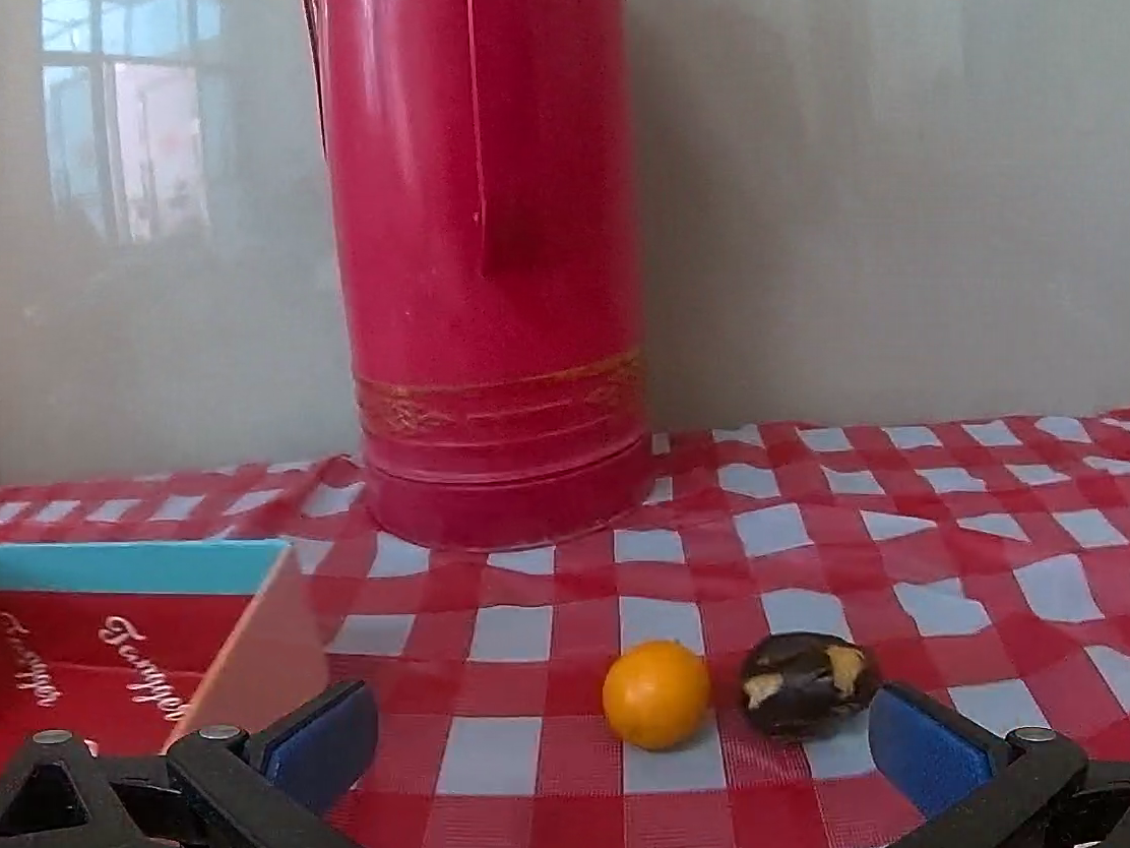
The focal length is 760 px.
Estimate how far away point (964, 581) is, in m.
0.292
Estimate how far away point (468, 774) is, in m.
0.220
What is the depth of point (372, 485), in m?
0.366
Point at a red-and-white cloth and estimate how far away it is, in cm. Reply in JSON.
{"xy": [1068, 574], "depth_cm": 28.2}
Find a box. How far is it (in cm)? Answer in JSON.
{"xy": [130, 648], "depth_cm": 25.3}
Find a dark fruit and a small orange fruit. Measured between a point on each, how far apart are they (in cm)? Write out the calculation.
Dark fruit: pixel (803, 680), depth ~ 20.9 cm
Small orange fruit: pixel (655, 689), depth ~ 21.8 cm
Difference across the image ~ 4.2 cm
Depth difference = 21.8 - 20.9 = 0.9 cm
Straight-line distance = sqrt(difference across the image**2 + depth difference**2) = sqrt(4.2**2 + 0.9**2) = 4.3 cm
